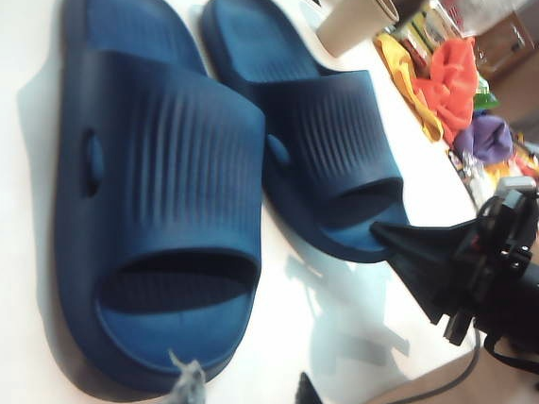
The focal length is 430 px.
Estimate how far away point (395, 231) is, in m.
0.341
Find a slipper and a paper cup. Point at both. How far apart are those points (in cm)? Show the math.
Slipper: at (158, 219), depth ≈ 19.0 cm
Paper cup: at (365, 11), depth ≈ 57.8 cm
Gap across the image ≈ 31.9 cm
Depth gap = 57.8 - 19.0 = 38.8 cm
Total distance = √(gap across the image² + depth gap²) = √(31.9² + 38.8²) = 50.2 cm
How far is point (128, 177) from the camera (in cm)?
19.2
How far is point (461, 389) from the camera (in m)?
0.475
